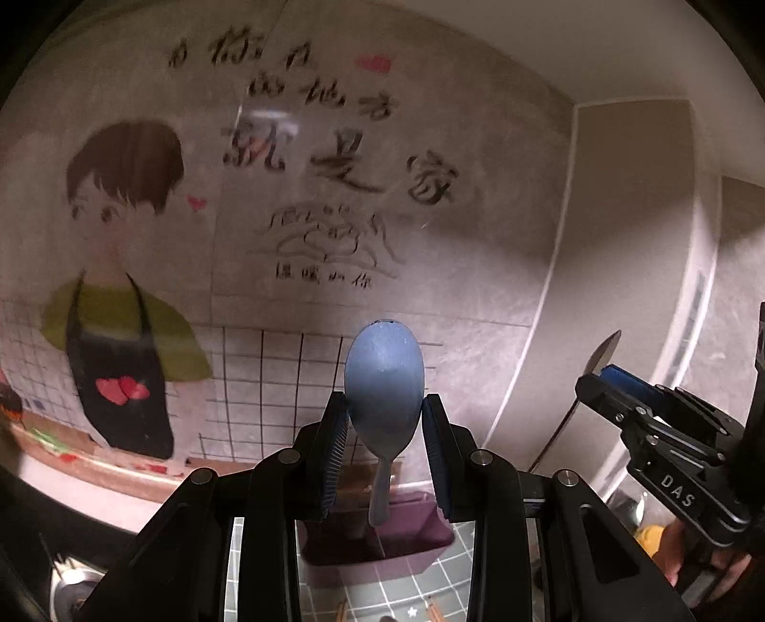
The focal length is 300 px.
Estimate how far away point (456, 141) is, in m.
0.258
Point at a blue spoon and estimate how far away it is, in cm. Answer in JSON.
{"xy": [383, 363], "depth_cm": 12.2}
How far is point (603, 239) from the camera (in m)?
0.273
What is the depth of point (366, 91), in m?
0.215
